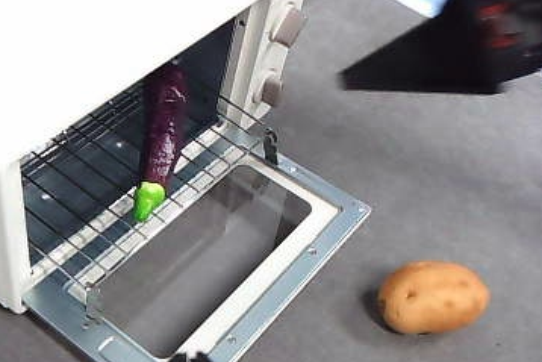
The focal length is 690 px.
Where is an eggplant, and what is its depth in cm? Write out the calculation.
Position in the image: (165, 85)
Opposite edges: (144, 140), (181, 143)
Span in the image = √((181 - 144)² + (143 - 140)²) = 37 px
Real span ≈ 3.2 cm
Depth = focal length · real span / span in the image = 690 · 3.2 / 37 = 59.7 cm
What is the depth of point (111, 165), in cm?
67.0
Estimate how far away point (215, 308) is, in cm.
61.0
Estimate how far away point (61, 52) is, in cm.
47.6
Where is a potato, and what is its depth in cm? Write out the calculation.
Position in the image: (427, 296)
Opposite edges: (379, 296), (489, 296)
Span in the image = 489 - 379 = 110 px
Real span ≈ 9.2 cm
Depth = focal length · real span / span in the image = 690 · 9.2 / 110 = 57.7 cm
